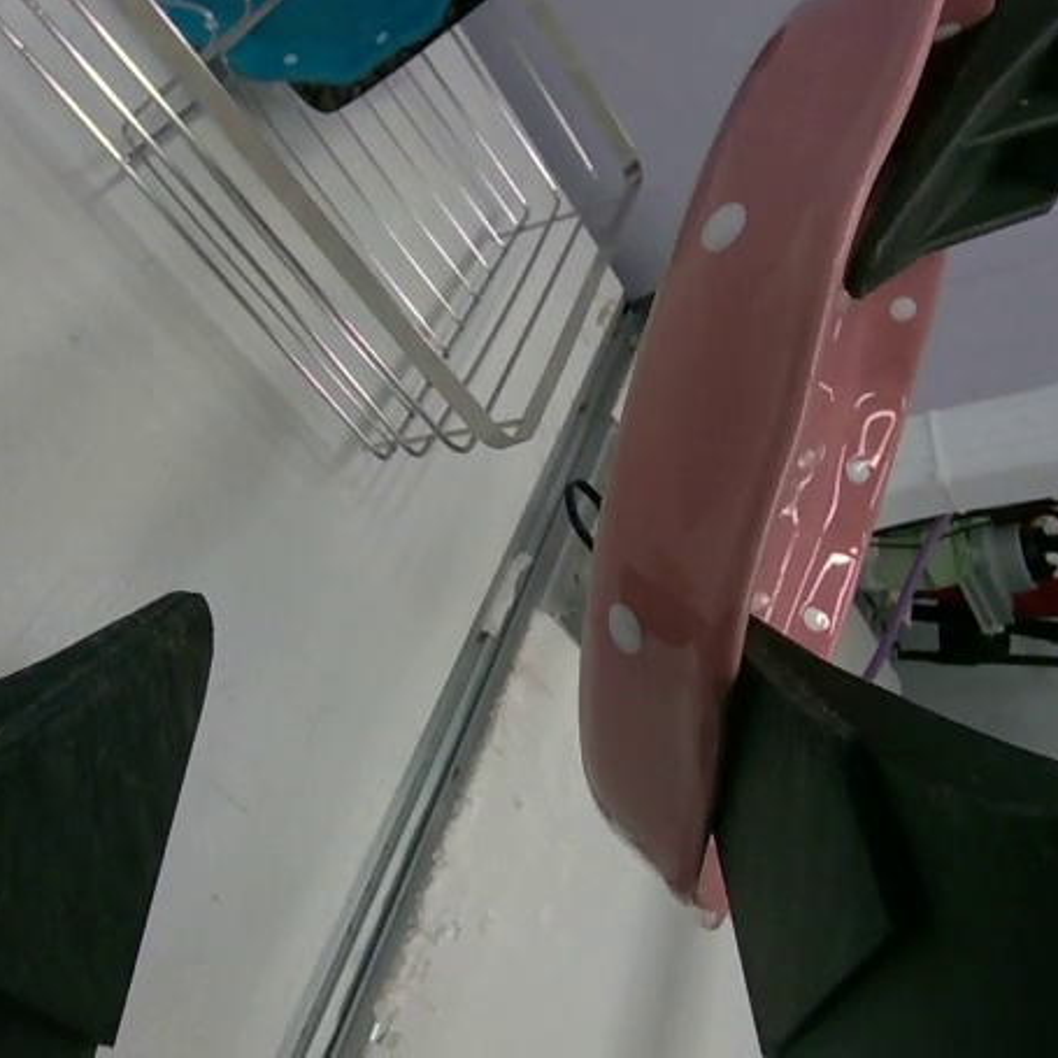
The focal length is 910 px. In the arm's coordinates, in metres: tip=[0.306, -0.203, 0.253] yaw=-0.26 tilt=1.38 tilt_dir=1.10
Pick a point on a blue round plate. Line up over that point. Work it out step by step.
Blue round plate: at (308, 1)
Spot straight below the gripper: (440, 612)
Gap right in the image ≈ 0.072 m (measured in the arm's xy plane; from this camera angle, the point appears left of the landing spot)
Gap up in the image ≈ 0.361 m
Image right, in the arm's axes = (cos(yaw), sin(yaw)) = (cos(-0.26), sin(-0.26)) = (0.966, -0.257)
Image up, in the arm's axes = (-sin(yaw), cos(yaw)) = (0.257, 0.966)
Move = gap right · image right + gap up · image up = 0.072 · (0.966, -0.257) + 0.361 · (0.257, 0.966) = (0.162, 0.330) m
Target = tip + move = (0.306, -0.203) + (0.162, 0.330) = (0.468, 0.127) m
Length of the move = √(0.162² + 0.330²) = 0.368 m
Lined up before the move (within 0.02 m)? 0.368 ≥ 0.02, so no
